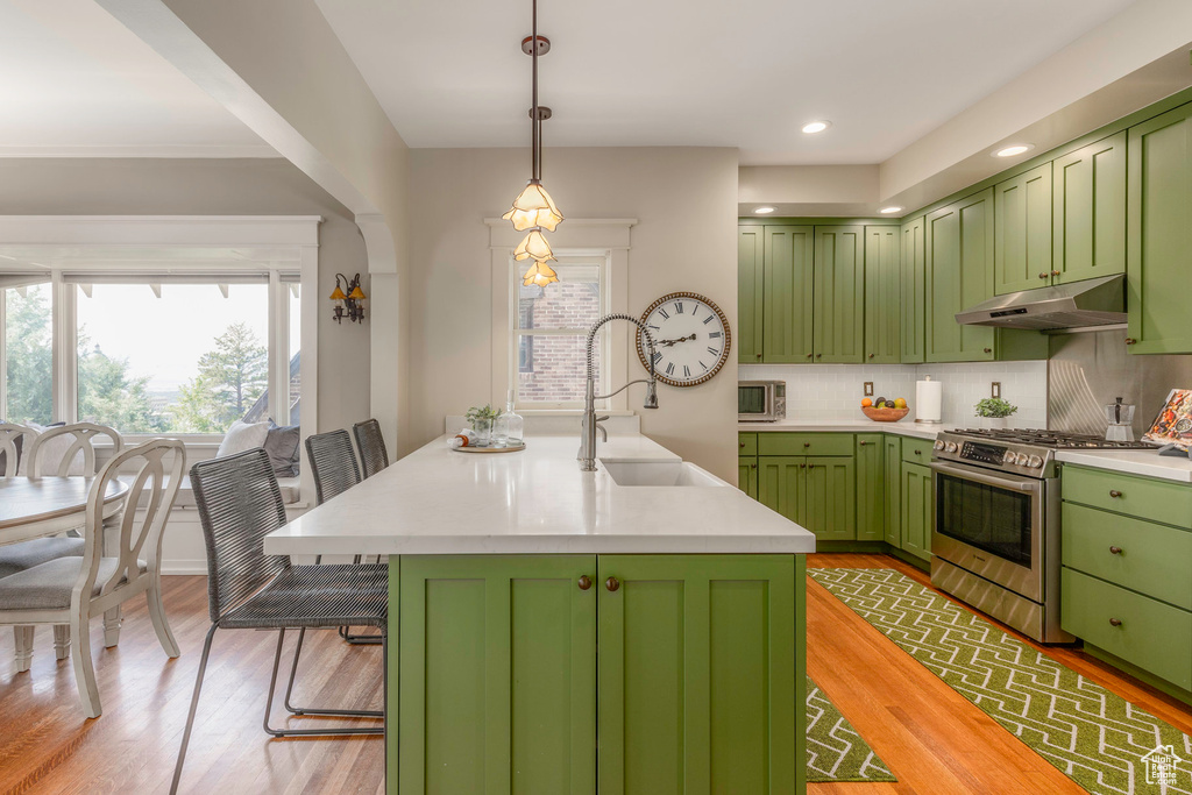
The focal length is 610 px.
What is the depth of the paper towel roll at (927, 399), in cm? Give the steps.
Edge pixels: (928, 375), (928, 422)
Actual size ≈ 33.5 cm
Size in the image = 422 − 375 = 47 px
Distance from the camera = focal length × actual size / size in the image = 610 × 33.5 / 47 = 434.8 cm
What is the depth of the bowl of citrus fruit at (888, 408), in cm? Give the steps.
Edge pixels: (861, 408), (909, 408)
Actual size ≈ 34.5 cm
Size in the image = 909 − 861 = 48 px
Distance from the camera = focal length × actual size / size in the image = 610 × 34.5 / 48 = 438.4 cm
